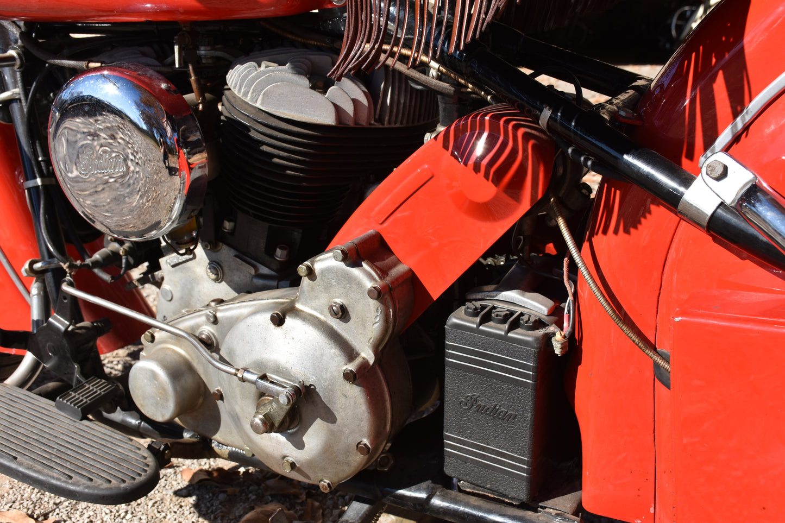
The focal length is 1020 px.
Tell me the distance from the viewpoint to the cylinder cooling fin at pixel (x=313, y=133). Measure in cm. 104.6 cm
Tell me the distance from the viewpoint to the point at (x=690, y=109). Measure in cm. 86.3 cm
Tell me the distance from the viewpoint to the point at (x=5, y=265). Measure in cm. 128.1 cm
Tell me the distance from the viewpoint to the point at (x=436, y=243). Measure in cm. 98.6 cm
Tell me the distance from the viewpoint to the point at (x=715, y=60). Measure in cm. 85.5 cm
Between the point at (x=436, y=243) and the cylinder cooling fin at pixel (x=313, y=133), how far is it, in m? 0.179 m
